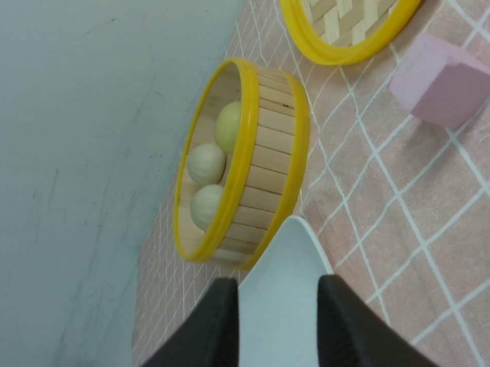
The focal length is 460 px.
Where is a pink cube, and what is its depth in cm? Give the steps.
Location: (443, 83)
Edge pixels: (403, 58), (478, 109)
Apparent size = sqrt((478 - 403)^2 + (109 - 58)^2) = 91 px
Real size ≈ 4.8 cm
Depth = focal length * real size / apparent size = 460 * 4.8 / 91 = 24.3 cm
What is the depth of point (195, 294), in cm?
62.4
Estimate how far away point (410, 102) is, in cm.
24.5
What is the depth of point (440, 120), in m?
0.250
